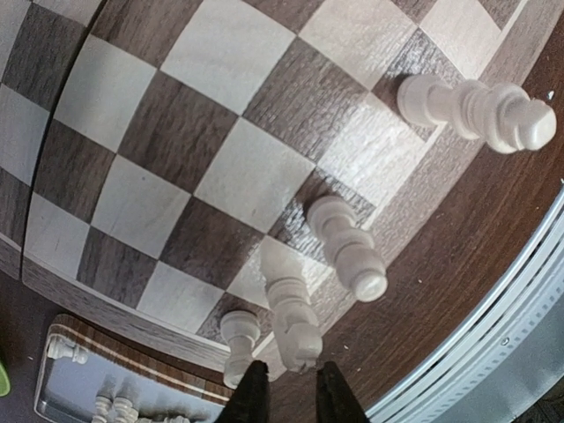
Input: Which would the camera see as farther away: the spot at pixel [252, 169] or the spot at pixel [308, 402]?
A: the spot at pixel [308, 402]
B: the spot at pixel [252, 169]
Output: A
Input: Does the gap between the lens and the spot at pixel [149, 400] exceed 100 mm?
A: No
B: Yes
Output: B
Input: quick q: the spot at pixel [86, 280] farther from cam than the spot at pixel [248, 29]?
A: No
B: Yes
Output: B
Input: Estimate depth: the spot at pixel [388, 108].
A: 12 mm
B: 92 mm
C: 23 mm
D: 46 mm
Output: B
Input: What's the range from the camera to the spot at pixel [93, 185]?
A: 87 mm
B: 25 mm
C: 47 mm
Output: A
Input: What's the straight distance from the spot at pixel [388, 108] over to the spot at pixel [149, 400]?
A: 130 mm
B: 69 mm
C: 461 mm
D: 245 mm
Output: D
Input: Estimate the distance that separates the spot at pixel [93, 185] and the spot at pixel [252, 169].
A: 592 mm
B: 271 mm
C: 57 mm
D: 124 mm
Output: C
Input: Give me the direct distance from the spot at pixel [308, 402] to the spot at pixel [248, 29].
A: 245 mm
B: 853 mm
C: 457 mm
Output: A
